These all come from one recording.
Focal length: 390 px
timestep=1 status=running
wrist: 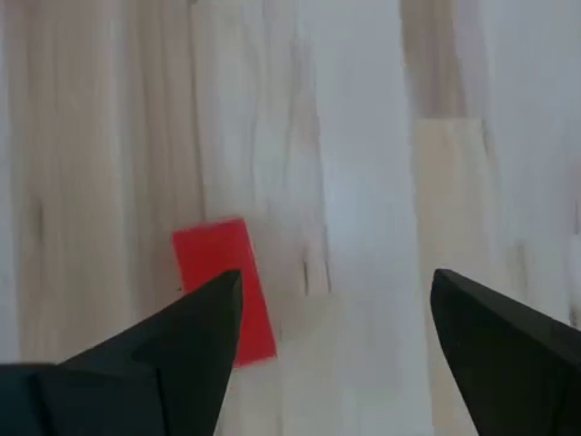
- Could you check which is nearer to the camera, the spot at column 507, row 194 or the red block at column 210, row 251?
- The red block at column 210, row 251
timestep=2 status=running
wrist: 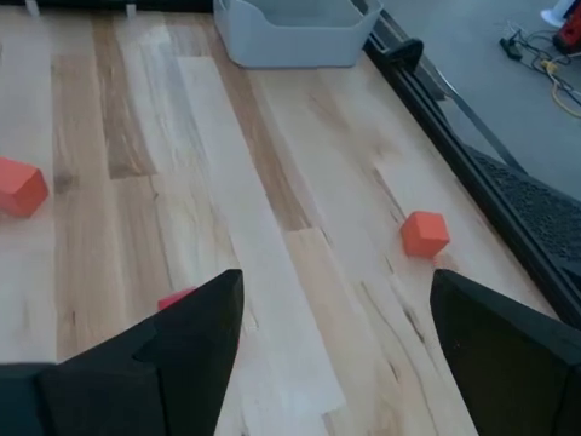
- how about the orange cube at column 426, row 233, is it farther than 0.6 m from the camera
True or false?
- False
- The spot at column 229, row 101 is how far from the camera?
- About 0.447 m
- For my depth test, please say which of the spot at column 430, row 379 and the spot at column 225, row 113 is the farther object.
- The spot at column 225, row 113
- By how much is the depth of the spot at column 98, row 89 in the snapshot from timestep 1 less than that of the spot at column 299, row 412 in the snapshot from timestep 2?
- 0.091 m
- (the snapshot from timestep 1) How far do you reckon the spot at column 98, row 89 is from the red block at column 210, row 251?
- About 0.087 m
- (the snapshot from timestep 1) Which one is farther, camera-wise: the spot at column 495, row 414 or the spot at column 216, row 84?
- The spot at column 216, row 84
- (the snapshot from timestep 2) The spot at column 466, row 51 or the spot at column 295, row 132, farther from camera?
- The spot at column 466, row 51
